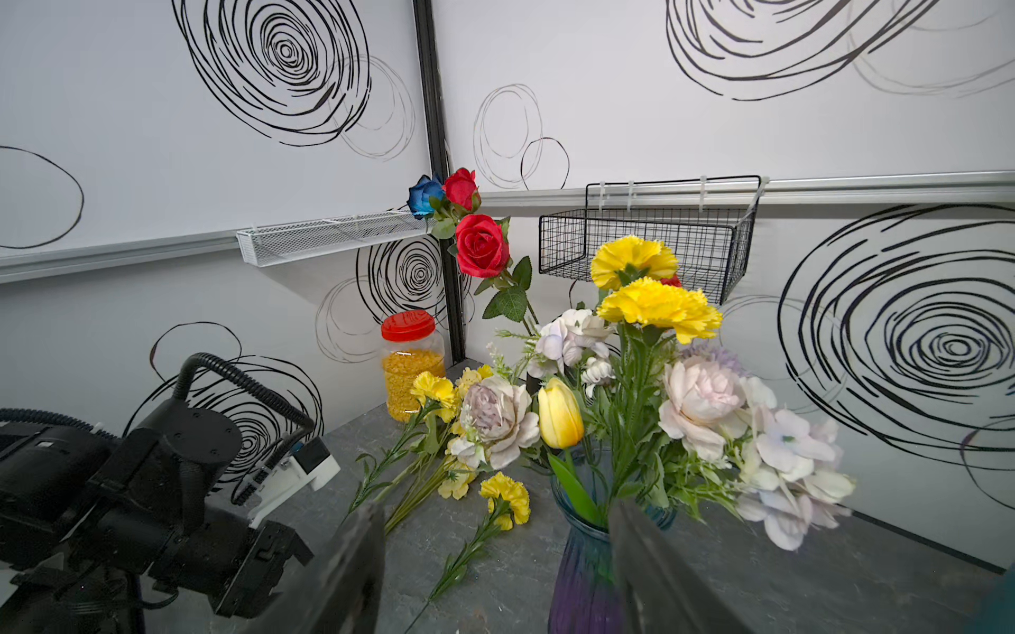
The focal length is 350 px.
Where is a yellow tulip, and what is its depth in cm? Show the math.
Pixel: (562, 428)
Opposite edges: (539, 417), (578, 408)
Apparent size = √((578 − 539)² + (417 − 408)²) = 40 px
Actual size ≈ 2.9 cm
Depth = focal length × actual size / apparent size = 350 × 2.9 / 40 = 25.4 cm
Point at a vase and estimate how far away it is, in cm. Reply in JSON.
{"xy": [587, 606], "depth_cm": 30.4}
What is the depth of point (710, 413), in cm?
22.9
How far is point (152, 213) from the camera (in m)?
0.55
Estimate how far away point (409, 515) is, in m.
0.55
